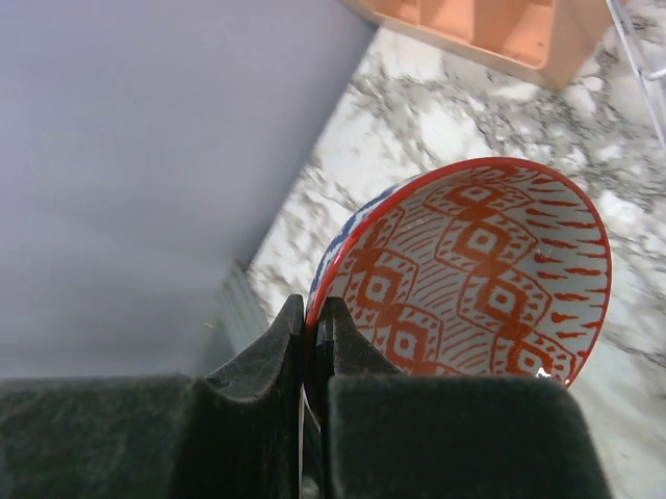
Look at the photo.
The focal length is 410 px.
- From the camera's point of view, which is nearer: the point at (459, 355) or the point at (586, 33)?
- the point at (459, 355)
- the depth at the point at (278, 253)?
- roughly 0.617 metres
- Can you tell if the point at (142, 264) is more than 0.5 metres away from the camera?
- yep
- From where this photo was taken, how far away is the point at (202, 154)?
- roughly 0.566 metres
